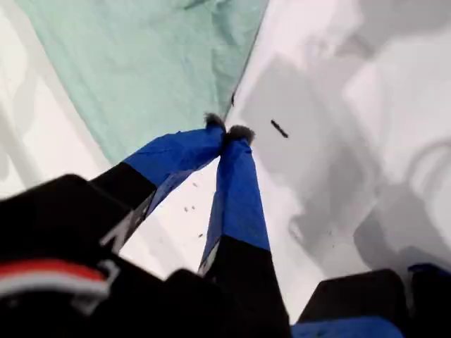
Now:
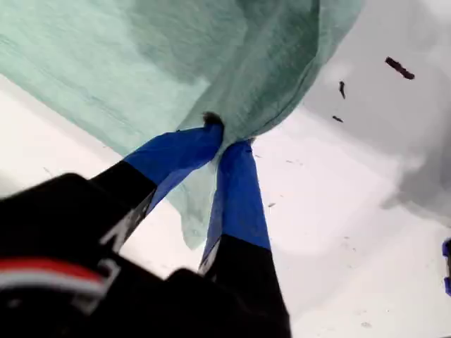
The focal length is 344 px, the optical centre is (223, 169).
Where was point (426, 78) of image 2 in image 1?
[300, 112]
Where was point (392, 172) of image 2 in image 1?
[285, 193]
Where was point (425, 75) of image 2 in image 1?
[299, 110]
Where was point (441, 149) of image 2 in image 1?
[315, 175]
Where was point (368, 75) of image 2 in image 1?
[266, 106]
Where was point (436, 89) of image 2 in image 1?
[307, 122]
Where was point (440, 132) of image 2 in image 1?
[313, 159]
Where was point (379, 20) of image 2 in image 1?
[270, 64]
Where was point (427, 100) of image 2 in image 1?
[302, 130]
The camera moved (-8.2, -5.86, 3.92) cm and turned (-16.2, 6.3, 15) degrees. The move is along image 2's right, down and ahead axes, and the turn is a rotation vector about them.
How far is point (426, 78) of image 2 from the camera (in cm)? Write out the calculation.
In image 1: (300, 112)
Lens distortion: small
Corrected for the turn = (300, 112) rotated by (16.2, -6.3, -15) degrees = (235, -8)
Parallax in x = 235 − 426 = -191 px
Pixels from centre = 235 − 223 = 12 px
Depth = (focal length × move right − pixels from centre × move ahead) ÷ parallax = (344 × (-8.2) − 12 × 3.92) ÷ (-191) = (-2820.8 − 47.04) ÷ (-191) = -2867.84 ÷ (-191) = 15.0 cm
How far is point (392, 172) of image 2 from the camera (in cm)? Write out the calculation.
In image 1: (285, 193)
Lens distortion: small
Corrected for the turn = (285, 193) rotated by (16.2, -6.3, -15) degrees = (239, 84)
Parallax in x = 239 − 392 = -153 px
Pixels from centre = 239 − 223 = 16 px
Depth = (focal length × move right − pixels from centre × move ahead) ÷ parallax = (344 × (-8.2) − 16 × 3.92) ÷ (-153) = (-2820.8 − 62.72) ÷ (-153) = -2883.52 ÷ (-153) = 18.8 cm
